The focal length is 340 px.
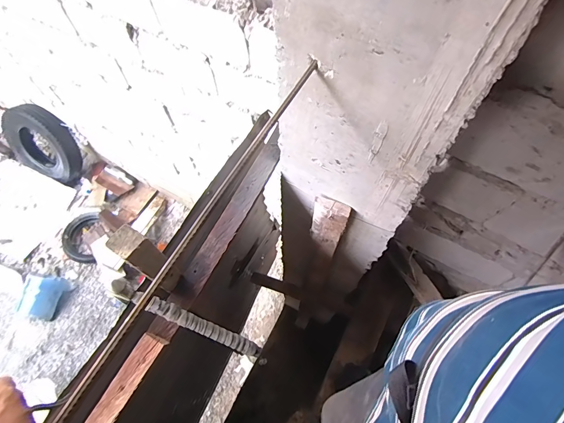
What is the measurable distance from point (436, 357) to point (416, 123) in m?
0.323

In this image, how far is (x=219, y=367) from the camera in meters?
2.078

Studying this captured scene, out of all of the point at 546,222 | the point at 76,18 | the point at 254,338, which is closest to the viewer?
the point at 546,222

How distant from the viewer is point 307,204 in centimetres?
89.2

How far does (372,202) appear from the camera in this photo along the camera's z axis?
2.381ft

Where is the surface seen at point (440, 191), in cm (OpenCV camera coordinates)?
(45.0, -5.8, 97.1)

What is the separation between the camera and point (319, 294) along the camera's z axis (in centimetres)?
136.4

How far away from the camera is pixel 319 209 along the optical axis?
2.608 ft

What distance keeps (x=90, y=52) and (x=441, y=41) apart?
1.916 m

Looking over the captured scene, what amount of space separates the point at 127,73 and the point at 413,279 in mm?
1677

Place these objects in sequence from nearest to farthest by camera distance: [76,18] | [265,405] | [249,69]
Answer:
[249,69]
[76,18]
[265,405]

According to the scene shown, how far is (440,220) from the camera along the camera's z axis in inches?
43.03

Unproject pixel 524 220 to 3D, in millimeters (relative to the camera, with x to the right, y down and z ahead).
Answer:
(631, 24, 889)

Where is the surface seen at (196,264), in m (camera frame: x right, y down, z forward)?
(-0.181, 0.113, 0.725)

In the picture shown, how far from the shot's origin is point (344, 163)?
65.7cm

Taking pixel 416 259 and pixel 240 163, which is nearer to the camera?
pixel 240 163

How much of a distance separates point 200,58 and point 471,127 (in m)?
1.061

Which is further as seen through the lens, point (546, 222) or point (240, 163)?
point (546, 222)

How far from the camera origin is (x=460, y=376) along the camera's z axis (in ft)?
1.022

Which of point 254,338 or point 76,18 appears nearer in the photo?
point 76,18

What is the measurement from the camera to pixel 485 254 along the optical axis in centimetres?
111.3

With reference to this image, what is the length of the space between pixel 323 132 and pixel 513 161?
1.514 ft

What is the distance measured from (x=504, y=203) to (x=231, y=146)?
1276 mm
